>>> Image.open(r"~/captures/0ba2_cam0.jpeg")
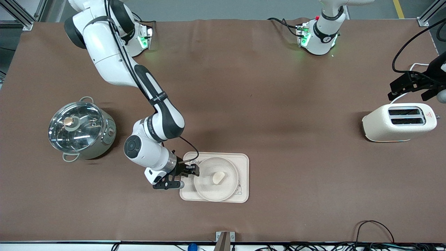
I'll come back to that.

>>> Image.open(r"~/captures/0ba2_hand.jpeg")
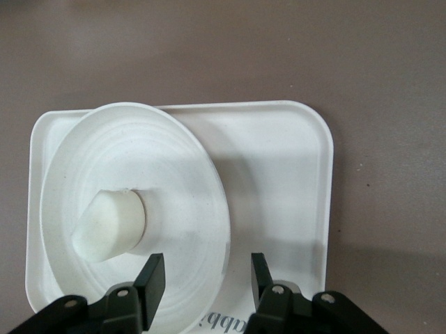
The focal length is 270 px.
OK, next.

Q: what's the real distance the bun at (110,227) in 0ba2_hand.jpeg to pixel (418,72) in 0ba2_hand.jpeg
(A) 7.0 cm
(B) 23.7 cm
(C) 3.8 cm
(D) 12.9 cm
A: (B) 23.7 cm
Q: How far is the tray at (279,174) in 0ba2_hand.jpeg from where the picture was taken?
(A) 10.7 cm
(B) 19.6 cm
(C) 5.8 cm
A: (B) 19.6 cm
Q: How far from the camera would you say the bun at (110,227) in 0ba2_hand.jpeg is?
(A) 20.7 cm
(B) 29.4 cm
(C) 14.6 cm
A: (A) 20.7 cm
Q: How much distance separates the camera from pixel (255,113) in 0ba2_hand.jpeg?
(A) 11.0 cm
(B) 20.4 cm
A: (B) 20.4 cm
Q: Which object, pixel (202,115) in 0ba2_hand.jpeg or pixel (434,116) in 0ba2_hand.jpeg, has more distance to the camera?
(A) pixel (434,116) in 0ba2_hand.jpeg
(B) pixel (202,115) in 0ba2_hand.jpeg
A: (B) pixel (202,115) in 0ba2_hand.jpeg
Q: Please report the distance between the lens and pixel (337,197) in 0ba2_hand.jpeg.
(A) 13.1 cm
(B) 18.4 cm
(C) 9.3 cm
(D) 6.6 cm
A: (B) 18.4 cm
